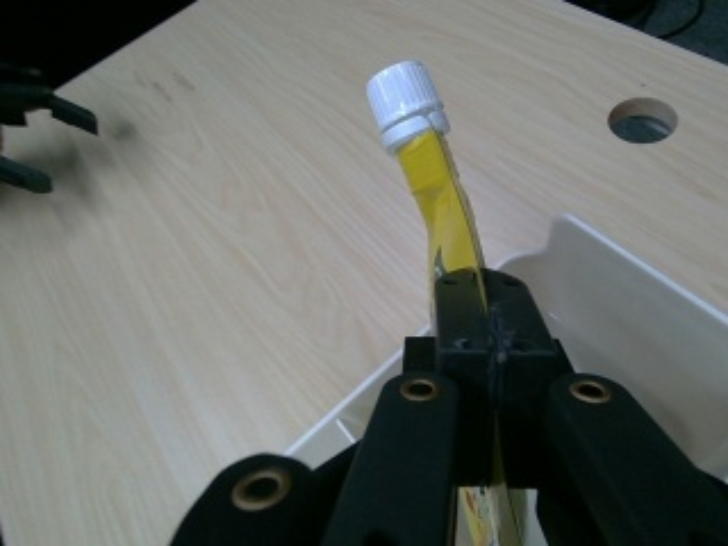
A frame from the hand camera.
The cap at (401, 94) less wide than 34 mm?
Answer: Yep.
